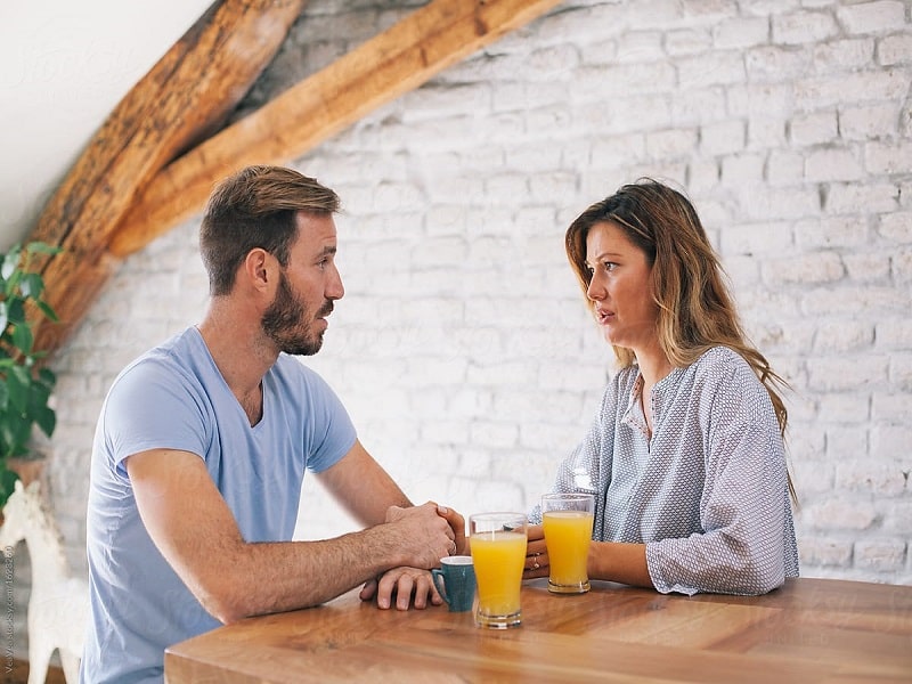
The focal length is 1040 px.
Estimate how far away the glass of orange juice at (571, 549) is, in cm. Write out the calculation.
Endpoints: (568, 492), (568, 594)
Physical size ≈ 15.8 cm
Size in pixels = 594 - 492 = 102 px
Depth = focal length · physical size / size in pixels = 1040 · 15.8 / 102 = 161.1 cm
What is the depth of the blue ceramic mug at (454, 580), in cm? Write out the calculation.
Endpoints: (457, 555), (457, 612)
Physical size ≈ 8.5 cm
Size in pixels = 612 - 555 = 57 px
Depth = focal length · physical size / size in pixels = 1040 · 8.5 / 57 = 155.1 cm
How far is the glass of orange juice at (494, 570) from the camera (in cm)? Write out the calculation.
Endpoints: (499, 512), (499, 629)
Physical size ≈ 16.4 cm
Size in pixels = 629 - 512 = 117 px
Depth = focal length · physical size / size in pixels = 1040 · 16.4 / 117 = 145.8 cm
